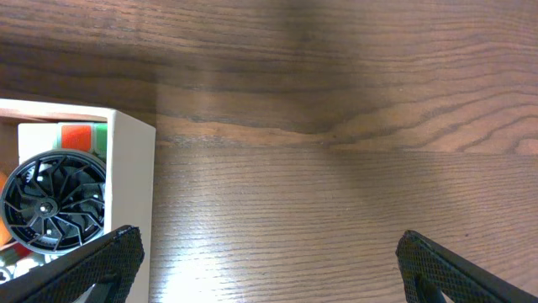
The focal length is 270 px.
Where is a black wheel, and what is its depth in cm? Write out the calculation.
Pixel: (53, 193)
Opposite edges: (51, 253), (54, 150)
Span in the image = √((54 − 51)² + (253 − 150)²) = 103 px
True span ≈ 5.0 cm
Distance from the camera = focal length × true span / span in the image = 270 × 5.0 / 103 = 13.1 cm
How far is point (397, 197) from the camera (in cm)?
26.5
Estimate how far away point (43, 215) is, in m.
0.13
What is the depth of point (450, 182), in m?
0.28
